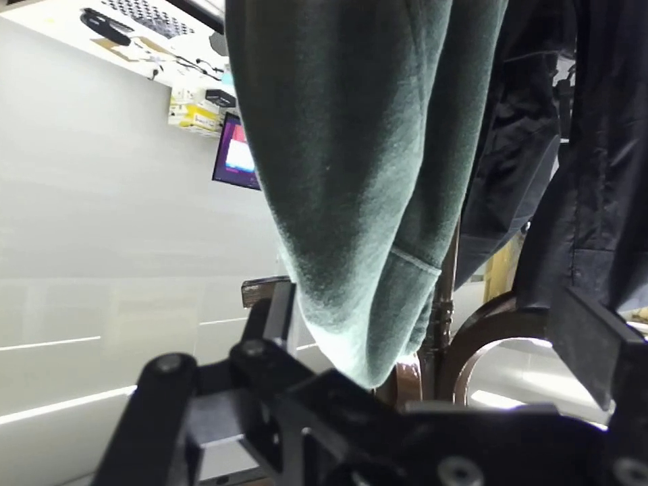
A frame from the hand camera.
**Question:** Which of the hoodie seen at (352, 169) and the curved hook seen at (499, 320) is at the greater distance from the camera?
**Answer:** curved hook

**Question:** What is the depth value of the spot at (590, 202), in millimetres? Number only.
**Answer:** 349

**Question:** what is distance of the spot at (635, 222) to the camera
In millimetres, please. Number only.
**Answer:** 347

